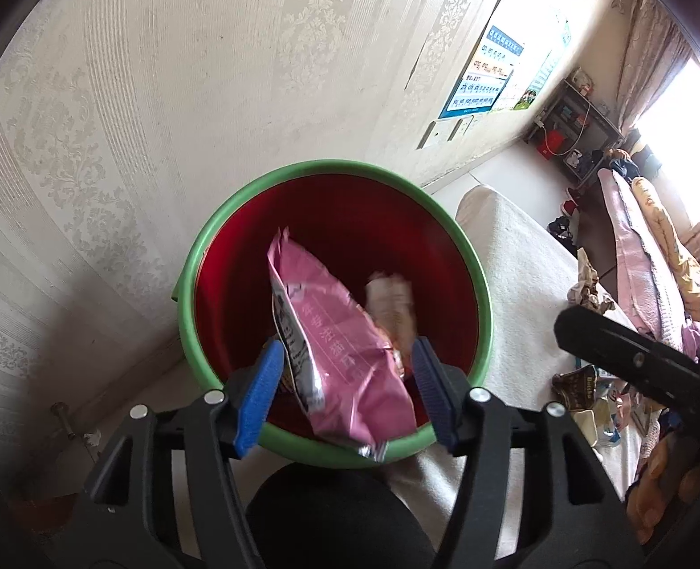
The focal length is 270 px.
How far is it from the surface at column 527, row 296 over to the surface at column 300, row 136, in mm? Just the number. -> 349
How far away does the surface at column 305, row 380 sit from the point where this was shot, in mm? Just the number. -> 127
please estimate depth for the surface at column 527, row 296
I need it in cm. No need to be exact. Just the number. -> 27
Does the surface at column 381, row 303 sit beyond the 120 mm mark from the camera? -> Yes
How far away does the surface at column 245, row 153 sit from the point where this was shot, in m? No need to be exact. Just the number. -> 0.28
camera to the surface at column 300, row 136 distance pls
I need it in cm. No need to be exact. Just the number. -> 32
